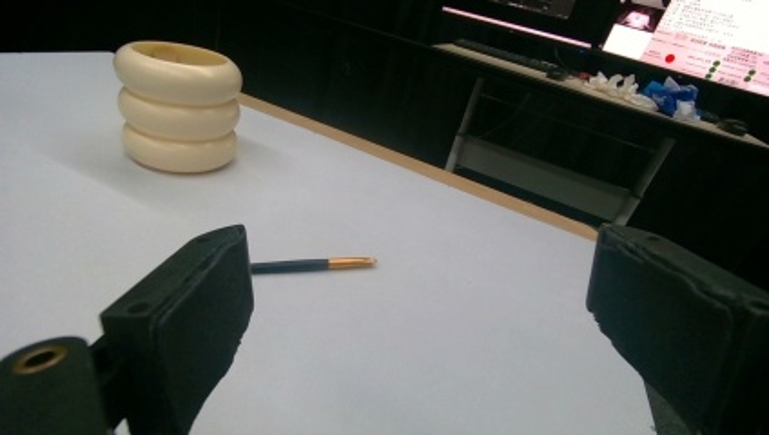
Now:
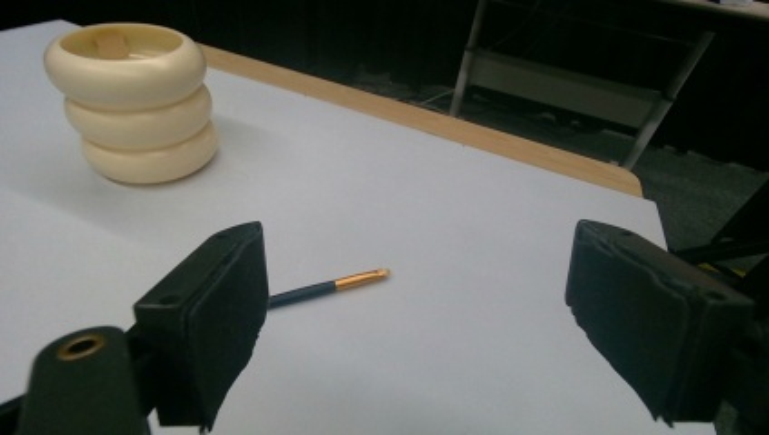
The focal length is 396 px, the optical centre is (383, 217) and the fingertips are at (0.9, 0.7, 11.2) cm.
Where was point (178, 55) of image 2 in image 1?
[222, 69]
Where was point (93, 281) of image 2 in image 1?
[116, 232]
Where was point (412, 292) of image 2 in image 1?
[396, 280]
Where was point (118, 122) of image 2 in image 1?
[159, 111]
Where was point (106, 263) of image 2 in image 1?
[128, 221]
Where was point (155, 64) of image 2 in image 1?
[200, 71]
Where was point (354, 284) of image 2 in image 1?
[344, 265]
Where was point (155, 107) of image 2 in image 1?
[191, 105]
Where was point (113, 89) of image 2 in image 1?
[164, 83]
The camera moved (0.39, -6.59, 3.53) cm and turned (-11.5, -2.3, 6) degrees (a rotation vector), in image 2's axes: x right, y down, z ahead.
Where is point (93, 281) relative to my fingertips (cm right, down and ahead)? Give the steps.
Same point in image 1: (116, 232)
Lens distortion: small
Without the rotation = (116, 232) rotated by (11.5, 2.3, -6) degrees = (136, 179)
Parallax in y = 179 − 281 = -102 px
Pixels from centre = 179 − 217 = -38 px
Depth = (focal length × move down − pixels from centre × move ahead) ÷ parallax = (396 × (-6.59) − (-38) × 3.53) ÷ (-102) = (-2609.64 − (-134.14)) ÷ (-102) = -2475.5 ÷ (-102) = 24.3 cm
Right of the camera ≈ -18.0 cm
Down from the camera ≈ 4.0 cm
From the fingertips = (right, down, depth) − fingertips = (-18.0, 4.0, 24.3) − (0.9, 0.7, 11.2) = (-18.9, 3.3, 13.1) cm
If I closed now, would that point be between the fingertips? no
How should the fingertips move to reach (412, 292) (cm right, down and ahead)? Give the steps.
Same point in image 1: (396, 280)
Lens distortion: small
Without the rotation = (396, 280) rotated by (11.5, 2.3, -6) degrees = (414, 198)
Parallax in y = 198 − 292 = -94 px
Pixels from centre = 198 − 217 = -19 px
Depth = (focal length × move down − pixels from centre × move ahead) ÷ parallax = (396 × (-6.59) − (-19) × 3.53) ÷ (-94) = (-2609.64 − (-67.07)) ÷ (-94) = -2542.57 ÷ (-94) = 27.0 cm
Right of the camera = (x − centre x) × depth ÷ focal length = (412 − 383) × 27.0 ÷ 396 = 2.0 cm
Down from the camera = (y − centre y) × depth ÷ focal length = (292 − 217) × 27.0 ÷ 396 = 5.1 cm
From the fingertips = (right, down, depth) − fingertips = (2.0, 5.1, 27.0) − (0.9, 0.7, 11.2) = (1.1, 4.4, 15.8) cm
If I closed now, would that point be between the fingertips? no
